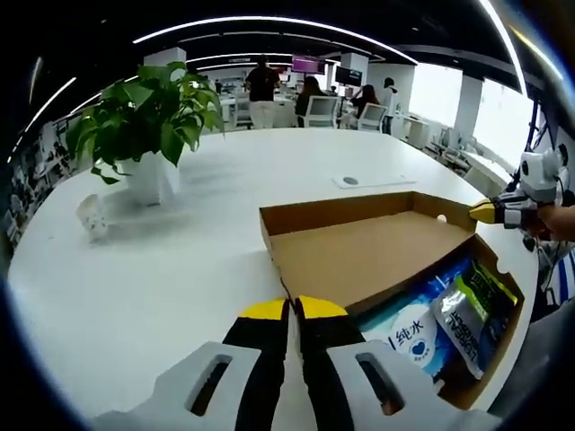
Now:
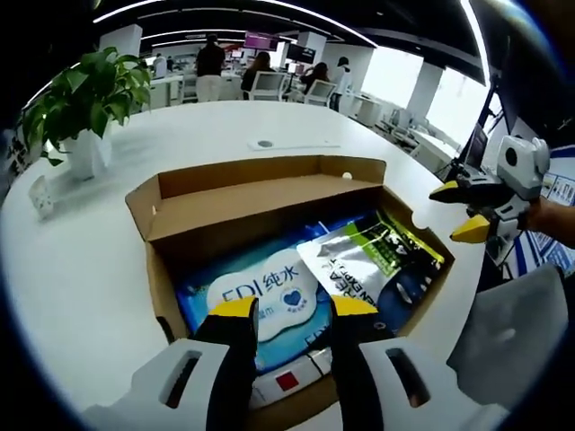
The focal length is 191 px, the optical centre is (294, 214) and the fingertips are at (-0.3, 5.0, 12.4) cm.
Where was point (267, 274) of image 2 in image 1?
[399, 330]
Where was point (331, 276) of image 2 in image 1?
[452, 327]
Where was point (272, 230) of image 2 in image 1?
[400, 285]
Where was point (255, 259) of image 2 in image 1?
[386, 316]
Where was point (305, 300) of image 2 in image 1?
[427, 348]
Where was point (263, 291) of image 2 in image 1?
[396, 345]
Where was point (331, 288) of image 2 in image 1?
[453, 337]
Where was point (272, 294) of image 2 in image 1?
[403, 348]
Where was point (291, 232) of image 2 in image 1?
[413, 286]
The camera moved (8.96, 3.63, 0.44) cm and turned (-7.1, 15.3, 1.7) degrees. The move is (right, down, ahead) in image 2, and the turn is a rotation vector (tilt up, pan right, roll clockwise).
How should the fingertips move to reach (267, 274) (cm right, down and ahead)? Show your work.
In image 1: (399, 330)
Lens distortion: too large to triangulate
Depth ≈ 17.2 cm
Right of the camera ≈ -2.5 cm
Down from the camera ≈ 5.7 cm
From the fingertips = (right, down, depth) - fingertips = (-2.5, 5.7, 17.2) - (-0.3, 5.0, 12.4) = (-2.2, 0.7, 4.8) cm
Would the fingertips close on that exact spot? no
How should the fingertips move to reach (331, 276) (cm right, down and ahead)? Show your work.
In image 1: (452, 327)
Lens distortion: too large to triangulate
Depth ≈ 15.5 cm
Right of the camera ≈ 3.2 cm
Down from the camera ≈ 5.4 cm
From the fingertips = (right, down, depth) - fingertips = (3.2, 5.4, 15.5) - (-0.3, 5.0, 12.4) = (3.5, 0.4, 3.1) cm
Would the fingertips close on that exact spot? no
